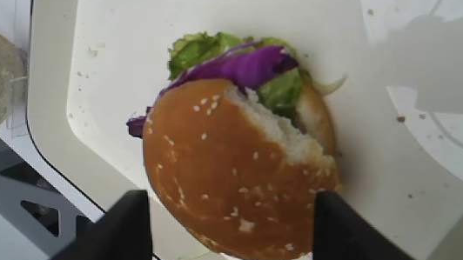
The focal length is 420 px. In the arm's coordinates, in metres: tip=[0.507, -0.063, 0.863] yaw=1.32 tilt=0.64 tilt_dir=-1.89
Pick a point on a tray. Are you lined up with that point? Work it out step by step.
Tray: pixel (55, 85)
Spot straight below the gripper: (307, 163)
Gap right in the image ≈ -0.196 m
Gap up in the image ≈ -0.011 m, after correcting for the viewing angle (in raw pixels, the point is above the landing spot)
Image right, in the arm's axes = (cos(yaw), sin(yaw)) = (cos(1.32), sin(1.32)) = (0.248, 0.969)
Image up, in the arm's axes = (-sin(yaw), cos(yaw)) = (-0.969, 0.248)
Move = gap right × image right + gap up × image up = -0.196 × (0.248, 0.969) + (-0.011) × (-0.969, 0.248) = (-0.038, -0.193) m
Goal = tip + move = (0.507, -0.063) + (-0.038, -0.193) = (0.469, -0.256) m
Length of the move = √((-0.038)² + (-0.193)²) = 0.197 m
Lined up (within 0.02 m)? 0.197 ≥ 0.02, so no
